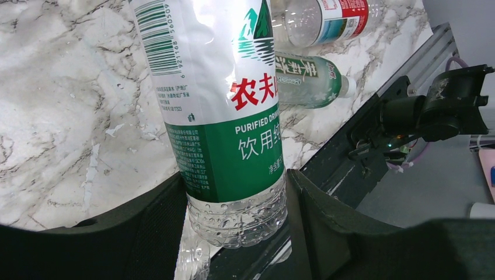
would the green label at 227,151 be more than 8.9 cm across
no
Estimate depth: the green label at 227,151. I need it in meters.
0.109
